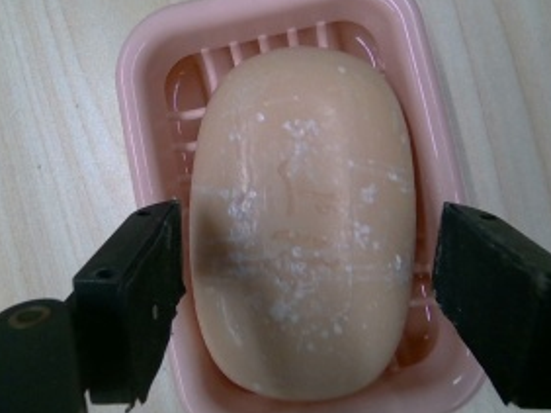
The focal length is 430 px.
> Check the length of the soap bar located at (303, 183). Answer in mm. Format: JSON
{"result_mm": 86}
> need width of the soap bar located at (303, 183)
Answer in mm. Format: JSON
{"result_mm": 52}
